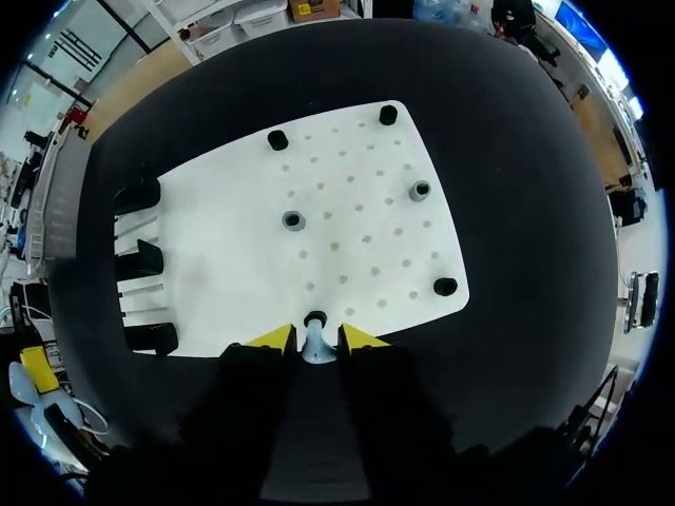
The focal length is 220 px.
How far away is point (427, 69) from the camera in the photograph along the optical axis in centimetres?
14.6

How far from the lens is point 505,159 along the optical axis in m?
0.13

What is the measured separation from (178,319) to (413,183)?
19.8cm

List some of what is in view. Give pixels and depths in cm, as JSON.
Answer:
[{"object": "pale earbud", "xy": [317, 346], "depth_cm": 9.1}, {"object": "white board", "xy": [359, 242], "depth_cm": 13.3}]

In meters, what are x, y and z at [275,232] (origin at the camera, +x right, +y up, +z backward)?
(-0.031, 0.009, -0.139)

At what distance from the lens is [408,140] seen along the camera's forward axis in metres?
0.14

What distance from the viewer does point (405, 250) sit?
130 mm

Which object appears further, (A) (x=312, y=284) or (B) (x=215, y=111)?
(B) (x=215, y=111)

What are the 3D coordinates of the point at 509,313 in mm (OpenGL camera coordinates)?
(141, -51, -121)

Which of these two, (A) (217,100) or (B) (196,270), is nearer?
(B) (196,270)

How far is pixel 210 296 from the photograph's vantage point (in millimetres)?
139

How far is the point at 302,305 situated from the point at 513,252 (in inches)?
6.31

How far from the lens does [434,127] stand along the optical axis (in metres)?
0.14

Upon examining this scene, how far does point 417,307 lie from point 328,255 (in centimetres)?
6.4

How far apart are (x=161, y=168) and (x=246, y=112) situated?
0.328ft

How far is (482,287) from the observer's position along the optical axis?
12.6 cm

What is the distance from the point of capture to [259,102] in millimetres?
159
